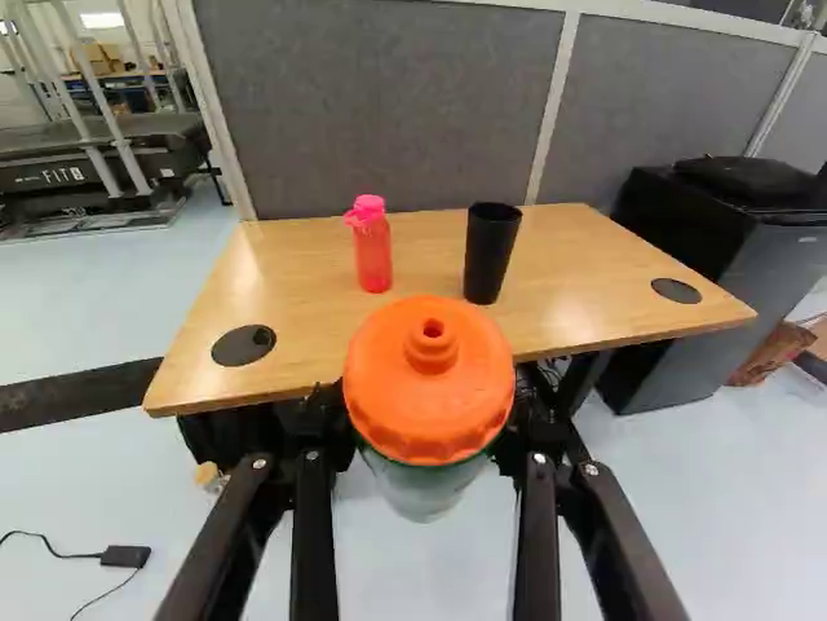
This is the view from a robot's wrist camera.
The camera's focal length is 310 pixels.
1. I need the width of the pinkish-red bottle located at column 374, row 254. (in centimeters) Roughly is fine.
7
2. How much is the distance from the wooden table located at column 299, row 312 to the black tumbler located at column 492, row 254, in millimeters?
356
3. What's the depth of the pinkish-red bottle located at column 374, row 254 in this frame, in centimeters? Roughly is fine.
56
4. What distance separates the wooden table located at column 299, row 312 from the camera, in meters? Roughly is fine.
0.55
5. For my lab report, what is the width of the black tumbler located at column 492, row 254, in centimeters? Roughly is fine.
8
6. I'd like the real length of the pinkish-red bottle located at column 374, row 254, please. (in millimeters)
182
